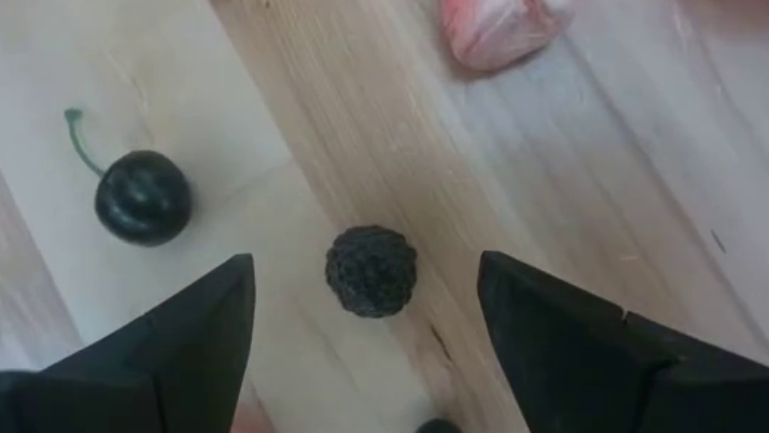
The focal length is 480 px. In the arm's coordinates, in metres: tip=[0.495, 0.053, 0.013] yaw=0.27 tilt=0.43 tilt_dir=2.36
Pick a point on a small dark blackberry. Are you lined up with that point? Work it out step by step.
Small dark blackberry: pixel (371, 271)
Going straight down, the gripper lands at: (371, 263)
Error right in the image ≈ 0.000 m
Error up in the image ≈ -0.002 m
Image right, in the arm's axes = (cos(yaw), sin(yaw)) = (cos(0.27), sin(0.27)) = (0.964, 0.267)
Image up, in the arm's axes = (-sin(yaw), cos(yaw)) = (-0.267, 0.964)
Move = error right * image right + error up * image up = 0.000 * (0.964, 0.267) + (-0.002) * (-0.267, 0.964) = (0.001, -0.002) m
New position = tip + move = (0.495, 0.053) + (0.001, -0.002) = (0.496, 0.051) m
Length of the move = sqrt(0.001^2 + (-0.002)^2) = 0.002 m
Lined up (within 0.02 m)? 0.002 < 0.02, so yes
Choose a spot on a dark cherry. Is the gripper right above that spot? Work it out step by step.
Dark cherry: pixel (145, 196)
Going straight down, the gripper lands at: (371, 263)
Error right in the image ≈ -0.058 m
Error up in the image ≈ 0.016 m
Image right, in the arm's axes = (cos(yaw), sin(yaw)) = (cos(0.27), sin(0.27)) = (0.964, 0.267)
Image up, in the arm's axes = (-sin(yaw), cos(yaw)) = (-0.267, 0.964)
Move = error right * image right + error up * image up = -0.058 * (0.964, 0.267) + 0.016 * (-0.267, 0.964) = (-0.060, 0.000) m
New position = tip + move = (0.495, 0.053) + (-0.060, 0.000) = (0.435, 0.053) m
Length of the move = sqrt((-0.060)^2 + 0.000^2) = 0.060 m
Lined up (within 0.02 m)? 0.060 >= 0.02, so no
